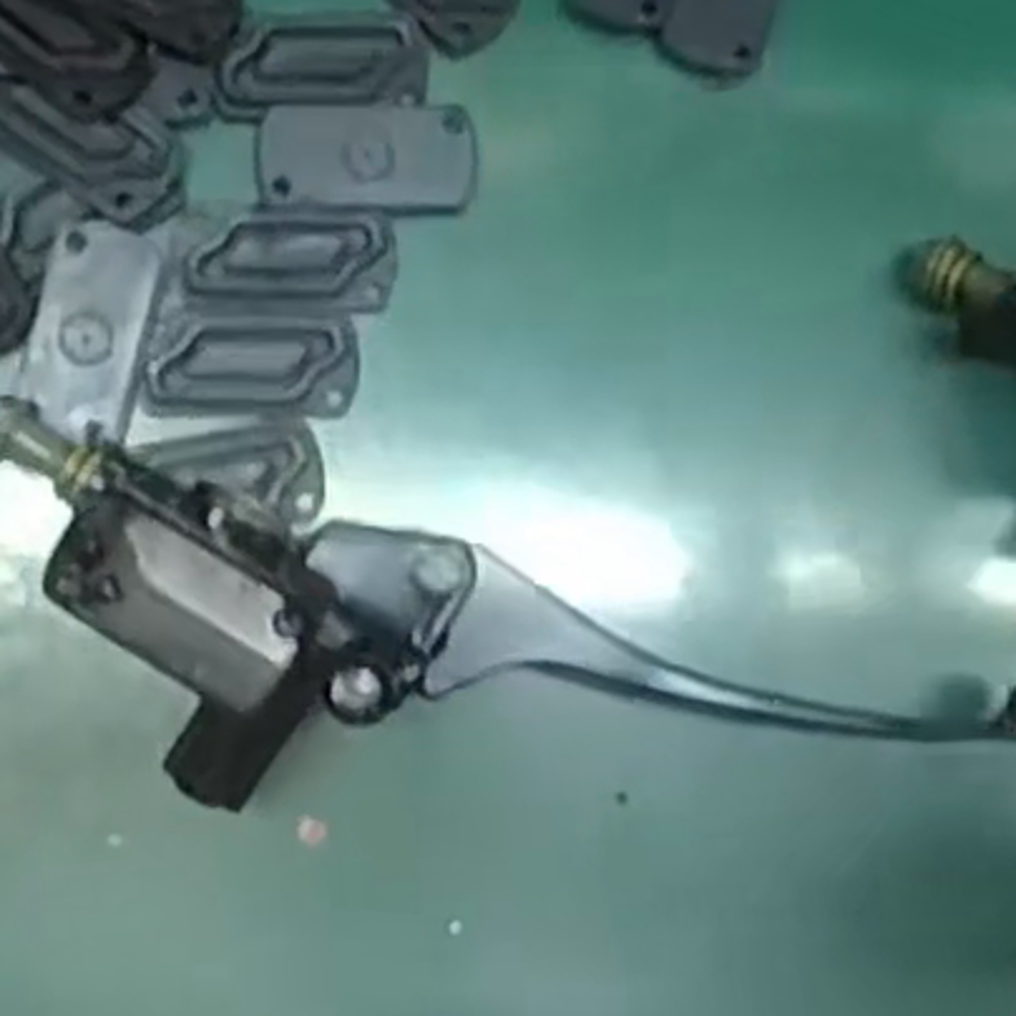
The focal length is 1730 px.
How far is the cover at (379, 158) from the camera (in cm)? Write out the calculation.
Edge pixels: (256, 161), (477, 158)
Actual size ~ 4.9 cm
Apparent size = sqrt((477 - 256)**2 + (161 - 158)**2) = 221 px
Distance from the camera = focal length * actual size / apparent size = 1730 * 4.9 / 221 = 38.4 cm
